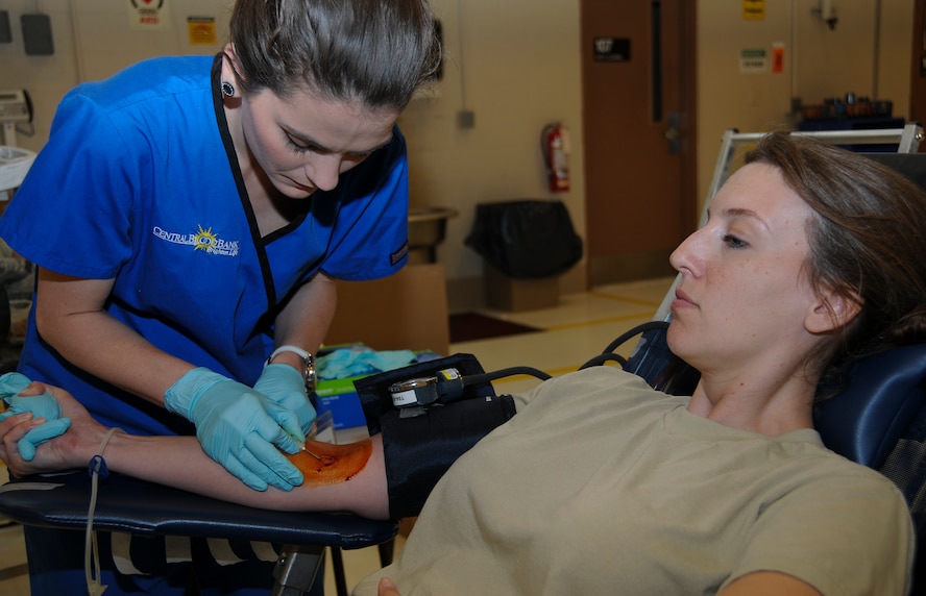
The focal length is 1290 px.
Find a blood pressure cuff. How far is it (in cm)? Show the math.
Position in the image: (423, 369)
Edge pixels: (360, 399), (482, 367)
Size in the image = √((482 − 360)² + (399 − 367)²) = 126 px
Real size ≈ 15.9 cm
Depth = focal length × real size / size in the image = 1290 × 15.9 / 126 = 162.8 cm
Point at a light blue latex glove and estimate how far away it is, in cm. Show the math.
Position in the image: (239, 427)
Edge pixels: (179, 378), (301, 479)
Size in the image = √((301 − 179)² + (479 − 378)²) = 158 px
Real size ≈ 18.8 cm
Depth = focal length × real size / size in the image = 1290 × 18.8 / 158 = 153.5 cm
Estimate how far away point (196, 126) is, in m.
1.583
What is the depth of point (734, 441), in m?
1.450
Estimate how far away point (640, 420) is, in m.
1.504
